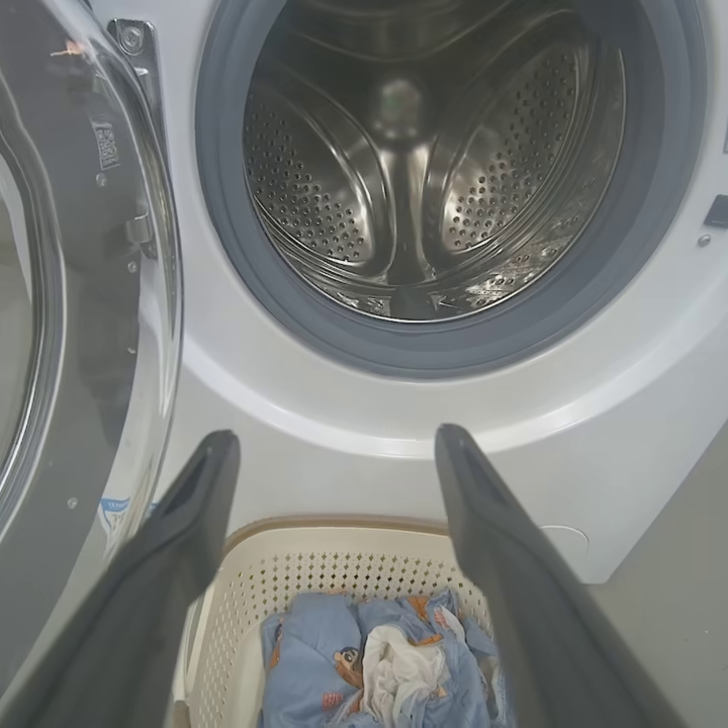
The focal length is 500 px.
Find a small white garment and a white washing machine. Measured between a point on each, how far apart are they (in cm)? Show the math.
Small white garment: at (406, 673), depth ≈ 40.5 cm
White washing machine: at (384, 215), depth ≈ 64.4 cm
Offset across the image ≈ 43.7 cm
Depth offset = 64.4 - 40.5 = 23.9 cm
Straight-line distance = √(offset across the image² + depth offset²) = √(43.7² + 23.9²) = 49.8 cm
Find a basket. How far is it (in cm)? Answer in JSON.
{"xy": [366, 559], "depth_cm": 49.9}
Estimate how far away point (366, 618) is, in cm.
48.1
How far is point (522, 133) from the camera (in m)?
0.562
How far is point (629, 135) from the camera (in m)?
0.336
